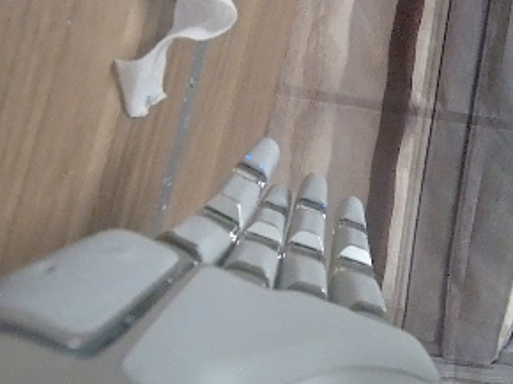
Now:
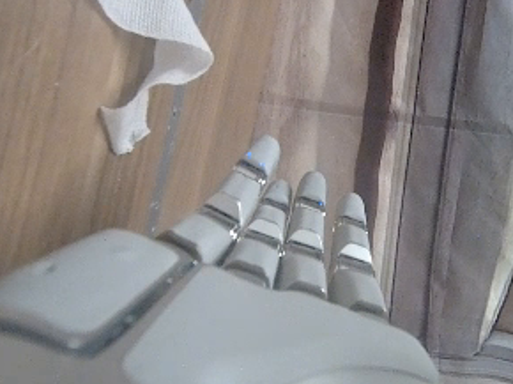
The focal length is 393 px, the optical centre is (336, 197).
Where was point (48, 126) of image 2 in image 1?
[58, 69]
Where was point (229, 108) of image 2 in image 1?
[245, 93]
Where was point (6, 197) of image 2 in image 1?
[7, 139]
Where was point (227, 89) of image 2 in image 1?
[245, 71]
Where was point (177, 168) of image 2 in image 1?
[192, 146]
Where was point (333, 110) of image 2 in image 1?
[350, 103]
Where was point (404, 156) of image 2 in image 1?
[423, 153]
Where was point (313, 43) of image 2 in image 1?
[332, 34]
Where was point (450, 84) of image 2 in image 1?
[472, 78]
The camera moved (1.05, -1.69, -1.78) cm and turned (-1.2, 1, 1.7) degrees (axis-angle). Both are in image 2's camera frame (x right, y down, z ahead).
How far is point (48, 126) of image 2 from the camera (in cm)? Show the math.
Same point in image 1: (58, 69)
Lens distortion: small, but non-square pixels can throw off triangulation
Estimated depth ~ 16.0 cm
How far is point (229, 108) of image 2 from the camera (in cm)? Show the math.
Same point in image 1: (245, 93)
Lens distortion: small, but non-square pixels can throw off triangulation
Estimated depth ~ 41.1 cm
